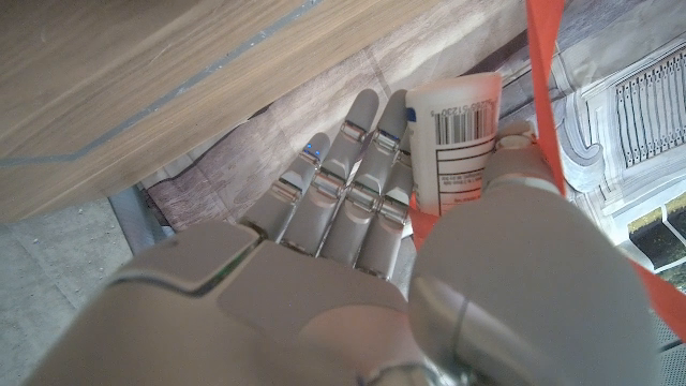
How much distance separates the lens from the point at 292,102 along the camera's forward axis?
20.54 inches

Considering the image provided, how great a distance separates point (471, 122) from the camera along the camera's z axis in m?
0.091

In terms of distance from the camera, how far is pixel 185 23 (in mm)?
189

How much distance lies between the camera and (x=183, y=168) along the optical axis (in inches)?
22.93

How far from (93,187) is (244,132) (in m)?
0.277

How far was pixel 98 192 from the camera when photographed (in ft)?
1.536

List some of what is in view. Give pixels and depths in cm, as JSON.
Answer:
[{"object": "white bottle", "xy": [456, 138], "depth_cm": 9.4}]

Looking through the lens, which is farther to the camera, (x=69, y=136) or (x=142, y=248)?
(x=142, y=248)

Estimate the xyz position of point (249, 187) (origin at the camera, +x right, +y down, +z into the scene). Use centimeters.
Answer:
(-23.8, -3.2, 57.8)

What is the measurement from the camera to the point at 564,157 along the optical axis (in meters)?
0.531

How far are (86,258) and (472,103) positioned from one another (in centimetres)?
67.7

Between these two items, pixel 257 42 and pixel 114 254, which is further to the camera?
pixel 114 254

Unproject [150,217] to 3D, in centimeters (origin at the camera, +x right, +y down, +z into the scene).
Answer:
(-47.4, 3.5, 57.4)

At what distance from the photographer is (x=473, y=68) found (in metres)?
0.495

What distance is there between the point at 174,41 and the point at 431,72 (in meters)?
0.460

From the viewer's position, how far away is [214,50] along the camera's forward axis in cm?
24.2

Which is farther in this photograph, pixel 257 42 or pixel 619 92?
pixel 619 92

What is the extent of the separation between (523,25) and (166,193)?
2.774 feet
